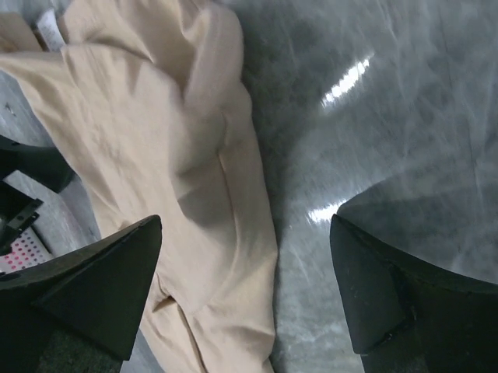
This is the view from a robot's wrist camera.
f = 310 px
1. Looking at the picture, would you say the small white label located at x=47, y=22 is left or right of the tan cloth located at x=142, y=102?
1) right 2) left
2)
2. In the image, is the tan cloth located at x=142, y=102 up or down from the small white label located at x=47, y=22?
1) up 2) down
2)
